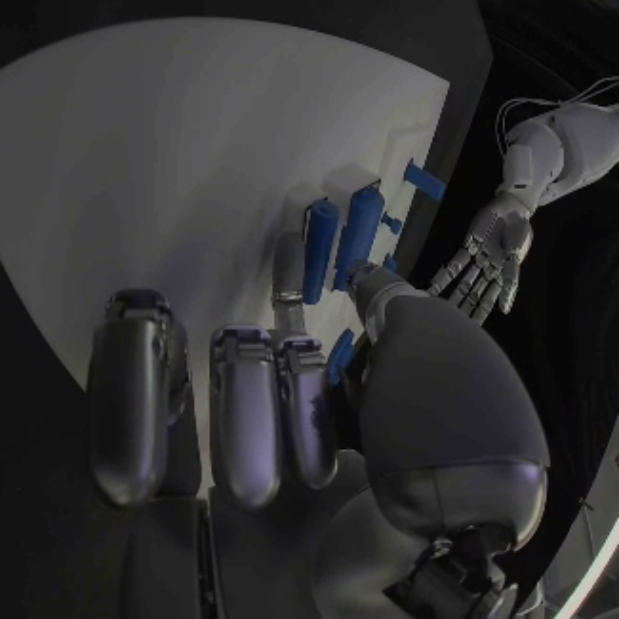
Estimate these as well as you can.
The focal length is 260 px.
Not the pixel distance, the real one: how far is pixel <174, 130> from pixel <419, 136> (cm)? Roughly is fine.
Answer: Around 25 cm, point to point.
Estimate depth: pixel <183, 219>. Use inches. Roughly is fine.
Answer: Roughly 3 in.
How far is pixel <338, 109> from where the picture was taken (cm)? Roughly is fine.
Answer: Pixel <338, 109> sits about 12 cm away.
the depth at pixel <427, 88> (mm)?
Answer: Pixel <427, 88> sits about 195 mm away.
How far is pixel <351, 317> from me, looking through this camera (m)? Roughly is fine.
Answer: That's 0.35 m.
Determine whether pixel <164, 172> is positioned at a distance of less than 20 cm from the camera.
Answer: Yes
